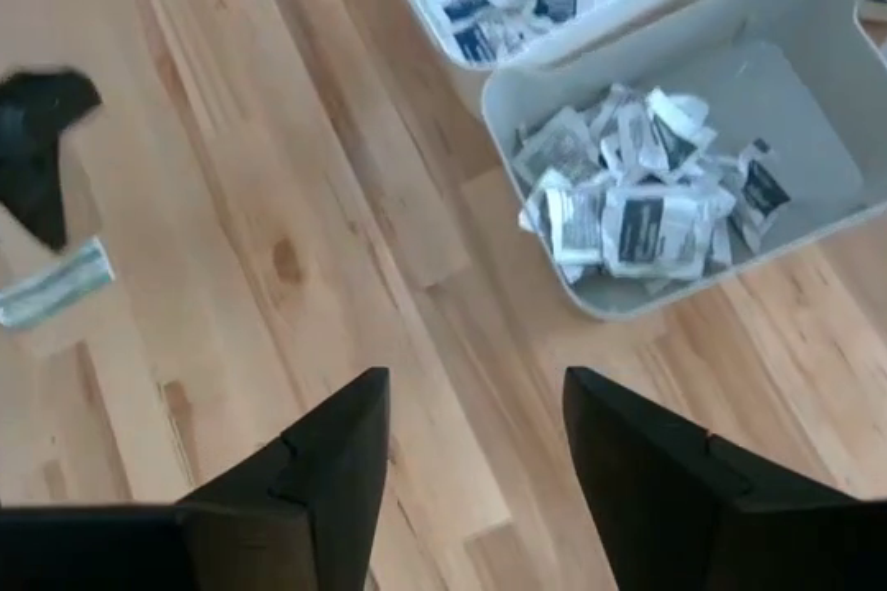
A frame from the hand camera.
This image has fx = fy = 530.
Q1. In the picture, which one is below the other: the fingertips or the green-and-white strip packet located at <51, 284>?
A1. In the picture, the fingertips are below the green-and-white strip packet located at <51, 284>.

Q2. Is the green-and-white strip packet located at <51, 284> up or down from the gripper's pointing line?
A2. In the gripper's own frame, pointing straight at the green-and-white strip packet located at <51, 284> requires the gripper to move down.

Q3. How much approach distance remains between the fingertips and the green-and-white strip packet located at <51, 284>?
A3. The green-and-white strip packet located at <51, 284> is 26.0 cm ahead.

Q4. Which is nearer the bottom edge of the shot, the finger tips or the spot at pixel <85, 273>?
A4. The finger tips are nearer the bottom of the shot than the spot at pixel <85, 273>.

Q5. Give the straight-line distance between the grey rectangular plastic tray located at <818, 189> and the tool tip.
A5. That's about 29.1 cm.

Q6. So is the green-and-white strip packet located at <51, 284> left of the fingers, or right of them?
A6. Looks like left.

